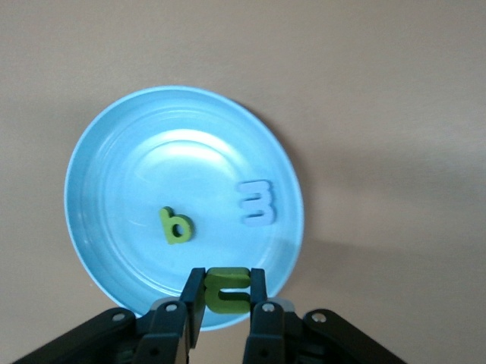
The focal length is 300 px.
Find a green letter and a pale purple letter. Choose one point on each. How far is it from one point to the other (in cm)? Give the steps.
Green letter: pixel (226, 304), depth ≈ 14.8 cm
Pale purple letter: pixel (257, 202), depth ≈ 23.5 cm
Gap in the image plane ≈ 5.0 cm
Depth gap = 23.5 - 14.8 = 8.7 cm
Straight-line distance = sqrt(gap in the image plane^2 + depth gap^2) = sqrt(5.0^2 + 8.7^2) = 10.0 cm
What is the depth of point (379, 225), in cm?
23.0
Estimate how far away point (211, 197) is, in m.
0.247
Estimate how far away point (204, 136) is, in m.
0.238
